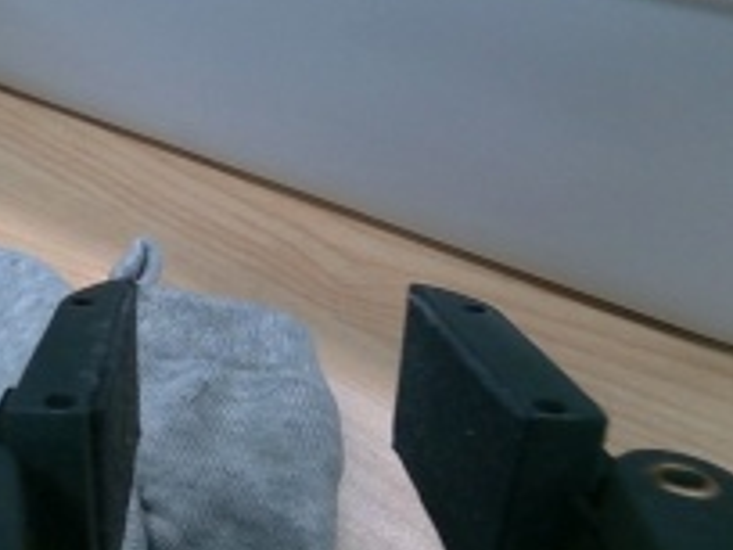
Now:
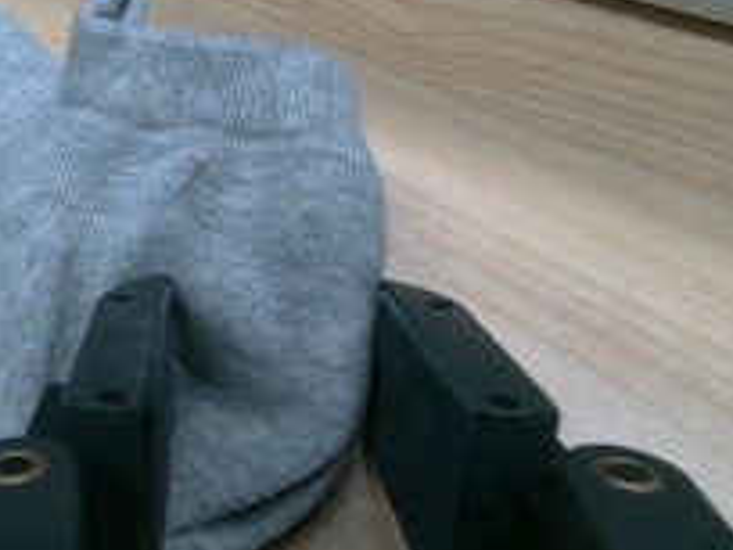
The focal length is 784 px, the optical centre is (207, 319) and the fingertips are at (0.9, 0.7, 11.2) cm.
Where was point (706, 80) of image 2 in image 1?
[574, 338]
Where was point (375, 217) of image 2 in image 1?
[335, 426]
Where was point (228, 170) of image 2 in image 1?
[224, 390]
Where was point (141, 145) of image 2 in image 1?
[157, 370]
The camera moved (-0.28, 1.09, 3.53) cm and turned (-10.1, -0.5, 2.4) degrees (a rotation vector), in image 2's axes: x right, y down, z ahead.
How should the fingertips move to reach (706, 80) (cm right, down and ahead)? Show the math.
Same point in image 1: (574, 338)
Lens distortion: small
Without the rotation = (574, 338) rotated by (10.1, 0.5, -2.4) degrees = (585, 183)
Parallax in x = 585 - 706 = -121 px
Pixels from centre = 585 - 207 = 378 px
Depth = (focal length * move right - pixels from centre * move ahead) / parallax = (784 * (-0.28) - 378 * 3.53) / (-121) = (-219.52 - 1334.34) / (-121) = -1553.86 / (-121) = 12.8 cm
Right of the camera = (x - centre x) * depth / focal length = (706 - 207) * 12.8 / 784 = 8.1 cm
Down from the camera = (y - centre y) * depth / focal length = (80 - 319) * 12.8 / 784 = -3.9 cm
Offset = (right, down, depth) - fingertips = (8.1, -3.9, 12.8) - (0.9, 0.7, 11.2) = (7.2, -4.6, 1.6) cm
Between the fingers? no
